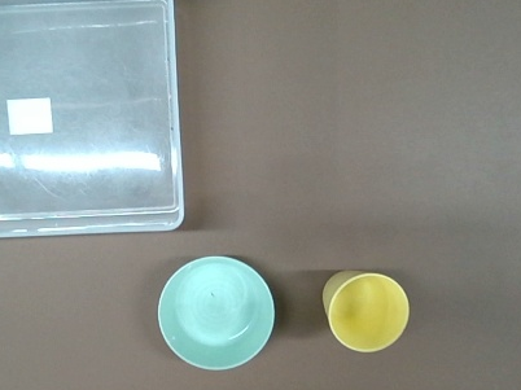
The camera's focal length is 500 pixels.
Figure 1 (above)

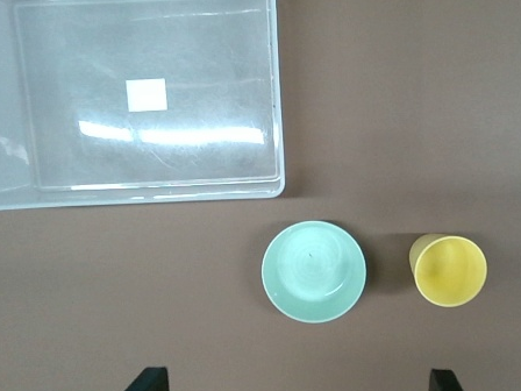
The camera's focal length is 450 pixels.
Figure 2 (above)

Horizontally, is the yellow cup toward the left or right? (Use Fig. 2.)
right

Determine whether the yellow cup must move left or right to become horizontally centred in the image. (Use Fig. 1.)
left

